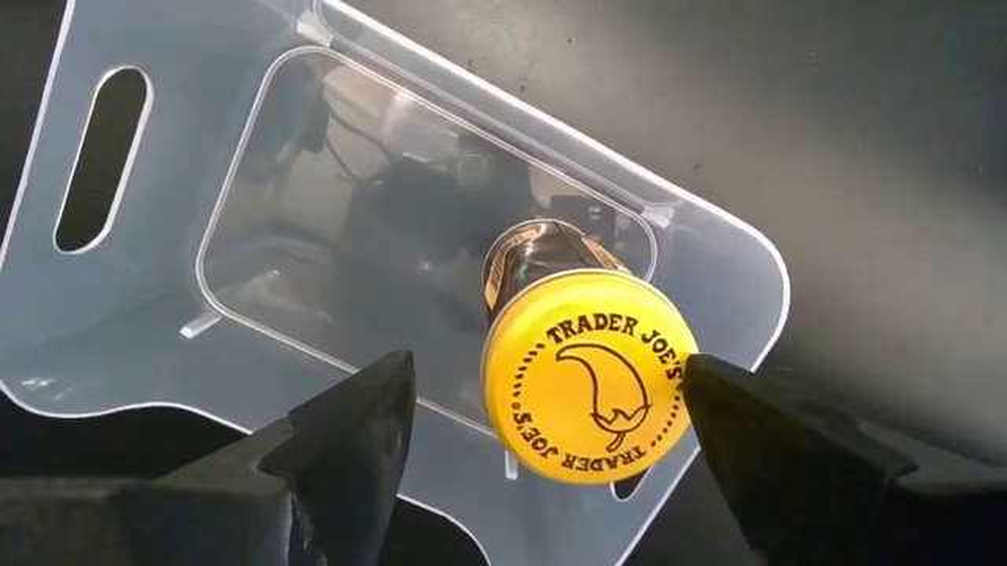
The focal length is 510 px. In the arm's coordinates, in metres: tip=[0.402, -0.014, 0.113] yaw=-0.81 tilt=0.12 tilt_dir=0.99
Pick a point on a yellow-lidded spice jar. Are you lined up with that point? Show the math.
Yellow-lidded spice jar: pixel (590, 392)
Spot straight below the gripper: (559, 372)
Error right in the image ≈ 0.006 m
Error up in the image ≈ -0.005 m
Image right, in the arm's axes = (cos(yaw), sin(yaw)) = (cos(-0.81), sin(-0.81)) = (0.689, -0.724)
Image up, in the arm's axes = (-sin(yaw), cos(yaw)) = (0.724, 0.689)
Move = error right * image right + error up * image up = 0.006 * (0.689, -0.724) + (-0.005) * (0.724, 0.689) = (0.001, -0.008) m
Goal = tip + move = (0.402, -0.014) + (0.001, -0.008) = (0.403, -0.022) m
Distance to move = sqrt(0.001^2 + (-0.008)^2) = 0.008 m
Lined up (within 0.02 m)? 0.008 < 0.02, so yes
